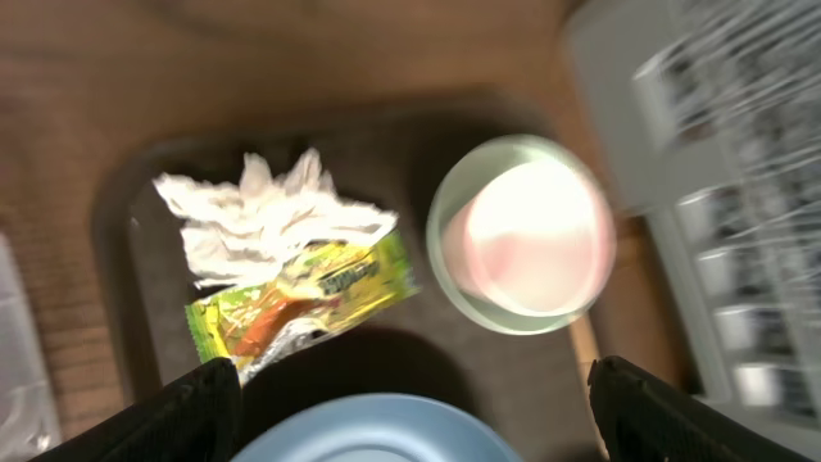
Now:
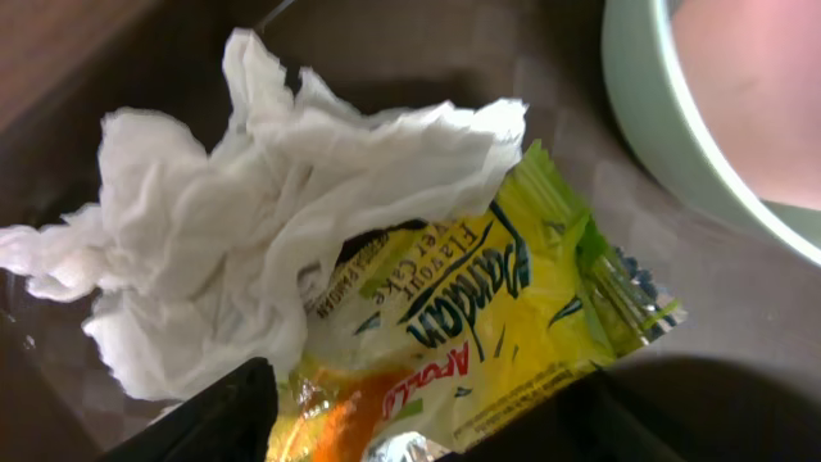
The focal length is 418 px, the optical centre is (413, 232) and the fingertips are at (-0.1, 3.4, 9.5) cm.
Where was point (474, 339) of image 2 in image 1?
[345, 294]
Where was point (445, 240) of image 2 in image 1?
[347, 254]
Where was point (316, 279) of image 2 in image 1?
[294, 250]
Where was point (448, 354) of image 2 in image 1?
[331, 299]
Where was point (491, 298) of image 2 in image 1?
[359, 279]
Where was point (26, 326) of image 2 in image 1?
[136, 214]
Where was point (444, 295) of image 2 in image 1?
[340, 275]
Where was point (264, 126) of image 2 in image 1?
[308, 186]
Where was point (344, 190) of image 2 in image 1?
[323, 219]
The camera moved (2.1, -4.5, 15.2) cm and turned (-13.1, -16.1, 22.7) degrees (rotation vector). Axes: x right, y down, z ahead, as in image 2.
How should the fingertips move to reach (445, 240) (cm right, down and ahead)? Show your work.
Match in image 1: (347, 254)
Lens distortion: small
With the camera's turn undone = (347, 254) rotated by (13.1, 16.1, -22.7) degrees = (457, 160)
Disparity in y = 160 − 240 = -80 px
Pixels from centre = 160 − 232 = -72 px
Depth = (focal length × move down − pixels from centre × move ahead) / disparity = (418 × (-4.5) − (-72) × 15.2) / (-80) = (-1881 − (-1094.4)) / (-80) = -786.6 / (-80) = 9.8 cm
Right of the camera = (x − centre x) × depth / focal length = (445 − 413) × 9.8 / 418 = 0.8 cm
Down from the camera = (y − centre y) × depth / focal length = (240 − 232) × 9.8 / 418 = 0.2 cm
From the fingertips = (right, down, depth) − fingertips = (0.8, 0.2, 9.8) − (-0.1, 3.4, 9.5) = (0.9, -3.2, 0.3) cm
Would the fingertips close on that exact spot? no
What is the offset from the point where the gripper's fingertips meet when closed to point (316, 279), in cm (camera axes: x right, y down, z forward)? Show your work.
Match in image 1: (294, 250)
Lens distortion: small
With the camera's turn undone = (294, 250) rotated by (13.1, 16.1, -22.7) degrees = (409, 177)
Disparity in y = 177 − 279 = -102 px
Pixels from centre = 177 − 232 = -55 px
Depth = (focal length × move down − pixels from centre × move ahead) / disparity = (418 × (-4.5) − (-55) × 15.2) / (-102) = (-1881 − (-836)) / (-102) = -1045 / (-102) = 10.2 cm
Right of the camera = (x − centre x) × depth / focal length = (316 − 413) × 10.2 / 418 = -2.4 cm
Down from the camera = (y − centre y) × depth / focal length = (279 − 232) × 10.2 / 418 = 1.1 cm
From the fingertips = (right, down, depth) − fingertips = (-2.4, 1.1, 10.2) − (-0.1, 3.4, 9.5) = (-2.3, -2.3, 0.7) cm
Would the fingertips close on that exact spot? no
